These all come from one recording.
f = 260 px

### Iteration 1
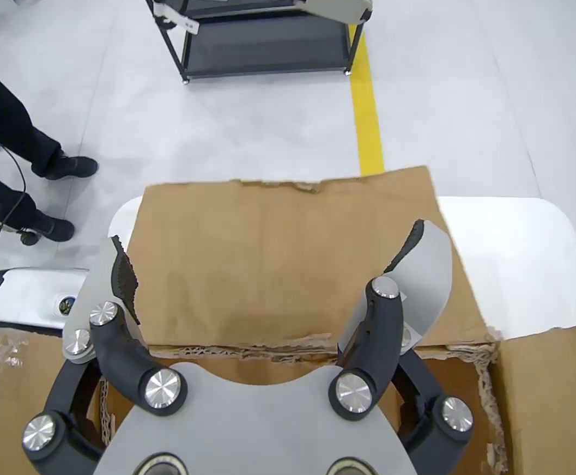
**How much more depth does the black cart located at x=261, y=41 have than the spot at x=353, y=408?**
107 cm

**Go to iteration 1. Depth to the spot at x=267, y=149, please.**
106 cm

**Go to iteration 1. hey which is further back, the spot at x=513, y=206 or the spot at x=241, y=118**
the spot at x=241, y=118


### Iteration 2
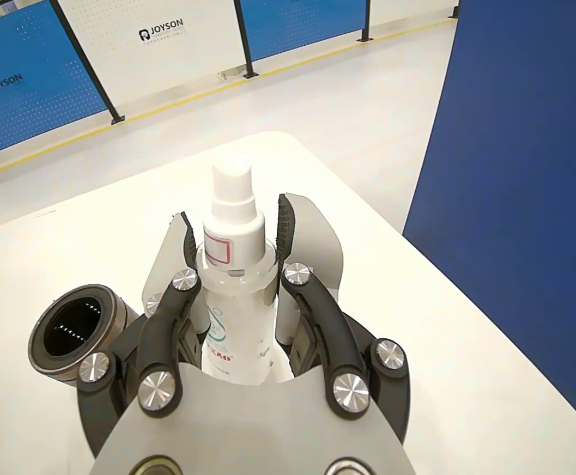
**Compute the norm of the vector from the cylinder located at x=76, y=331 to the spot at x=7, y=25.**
292 cm

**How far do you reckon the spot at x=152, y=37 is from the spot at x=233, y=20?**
75 cm


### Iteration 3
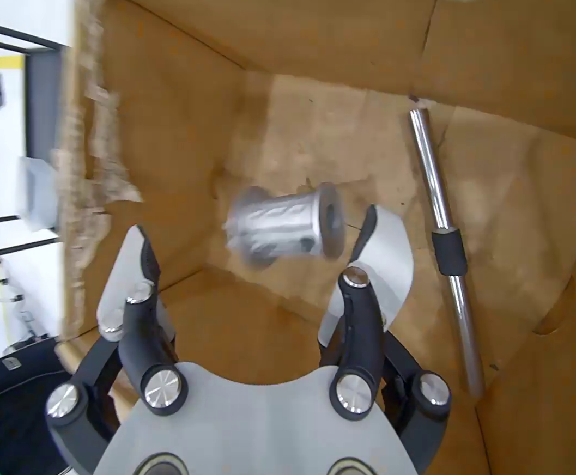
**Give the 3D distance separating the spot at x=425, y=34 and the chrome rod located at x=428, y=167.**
10 cm

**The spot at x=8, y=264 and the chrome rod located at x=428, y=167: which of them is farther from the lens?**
the spot at x=8, y=264

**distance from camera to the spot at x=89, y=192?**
13 cm

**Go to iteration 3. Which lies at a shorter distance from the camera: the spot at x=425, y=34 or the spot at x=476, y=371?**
the spot at x=425, y=34

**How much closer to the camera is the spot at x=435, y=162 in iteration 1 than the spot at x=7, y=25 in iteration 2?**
47 cm

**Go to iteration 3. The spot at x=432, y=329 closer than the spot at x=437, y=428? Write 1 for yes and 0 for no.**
0

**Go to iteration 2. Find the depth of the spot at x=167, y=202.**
31 cm

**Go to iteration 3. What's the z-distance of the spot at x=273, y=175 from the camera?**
24 cm

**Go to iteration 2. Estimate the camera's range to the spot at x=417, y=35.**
281 cm

